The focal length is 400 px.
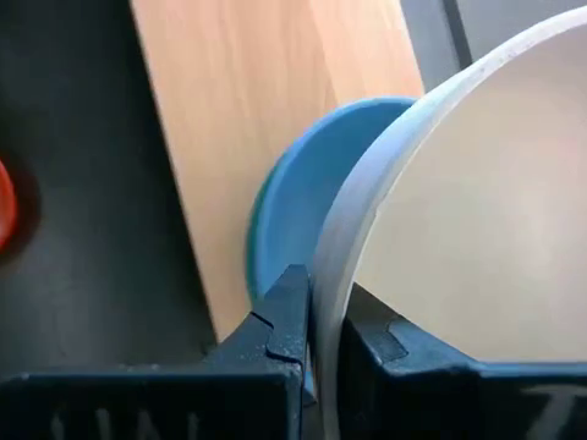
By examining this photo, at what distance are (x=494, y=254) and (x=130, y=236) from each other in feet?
1.046

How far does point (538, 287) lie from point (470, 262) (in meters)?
0.032

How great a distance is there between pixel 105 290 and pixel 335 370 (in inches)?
13.08

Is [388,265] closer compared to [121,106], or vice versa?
[388,265]

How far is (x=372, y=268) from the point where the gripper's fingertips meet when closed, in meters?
0.024

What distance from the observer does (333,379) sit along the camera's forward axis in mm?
82

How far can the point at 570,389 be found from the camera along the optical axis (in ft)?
0.118

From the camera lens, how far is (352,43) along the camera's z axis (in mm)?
302

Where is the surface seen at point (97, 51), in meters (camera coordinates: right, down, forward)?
(-0.190, -0.162, 0.377)

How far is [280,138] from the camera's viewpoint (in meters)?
0.274

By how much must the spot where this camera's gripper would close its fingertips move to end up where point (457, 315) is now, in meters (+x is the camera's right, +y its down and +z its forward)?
(0.051, 0.015, 0.034)

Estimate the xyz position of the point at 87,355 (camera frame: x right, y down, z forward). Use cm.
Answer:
(-18.3, 12.0, 34.7)

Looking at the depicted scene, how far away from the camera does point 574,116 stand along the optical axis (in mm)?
129

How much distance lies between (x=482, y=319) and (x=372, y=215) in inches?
3.60

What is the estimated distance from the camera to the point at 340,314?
0.255ft

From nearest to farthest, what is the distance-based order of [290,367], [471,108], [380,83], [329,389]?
[290,367] < [329,389] < [471,108] < [380,83]

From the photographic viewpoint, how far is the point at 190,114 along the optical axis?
25.5 cm

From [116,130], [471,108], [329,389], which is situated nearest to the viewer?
[329,389]

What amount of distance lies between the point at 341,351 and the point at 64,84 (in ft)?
1.296

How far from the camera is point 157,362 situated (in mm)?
366

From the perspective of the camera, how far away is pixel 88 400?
34mm

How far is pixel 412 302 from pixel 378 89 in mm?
213

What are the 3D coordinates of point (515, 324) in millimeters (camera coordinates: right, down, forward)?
(83, 39, 149)

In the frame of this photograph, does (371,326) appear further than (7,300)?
No

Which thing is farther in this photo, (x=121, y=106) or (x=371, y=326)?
(x=121, y=106)

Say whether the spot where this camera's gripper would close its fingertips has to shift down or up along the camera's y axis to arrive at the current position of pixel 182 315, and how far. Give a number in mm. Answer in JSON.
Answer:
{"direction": "down", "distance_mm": 73}

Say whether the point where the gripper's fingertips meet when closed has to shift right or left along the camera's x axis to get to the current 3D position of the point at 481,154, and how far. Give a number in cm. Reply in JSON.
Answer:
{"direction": "right", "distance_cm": 5.2}
